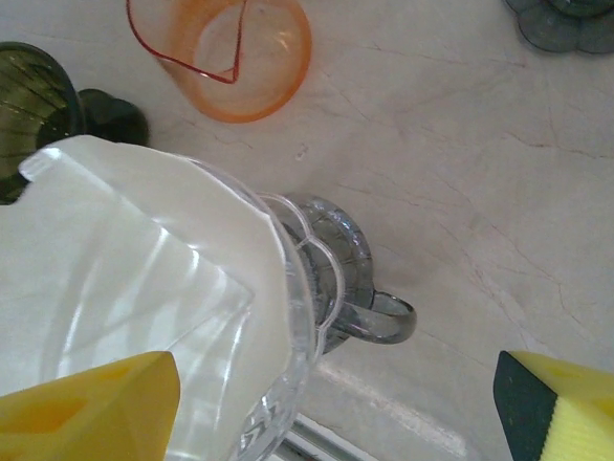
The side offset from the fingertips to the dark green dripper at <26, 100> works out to 0.215 m left.
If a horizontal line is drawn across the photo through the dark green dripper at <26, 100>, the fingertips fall below it.
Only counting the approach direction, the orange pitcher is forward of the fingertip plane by 0.269 m.
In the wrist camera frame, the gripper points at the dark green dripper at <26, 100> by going up.
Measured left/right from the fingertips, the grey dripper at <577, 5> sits 0.149 m right.
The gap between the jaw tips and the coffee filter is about 0.088 m.
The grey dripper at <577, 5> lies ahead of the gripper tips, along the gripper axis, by 0.213 m.
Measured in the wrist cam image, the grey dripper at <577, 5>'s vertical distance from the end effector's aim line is 0.078 m up.
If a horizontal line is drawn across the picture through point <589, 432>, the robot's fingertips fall above it.
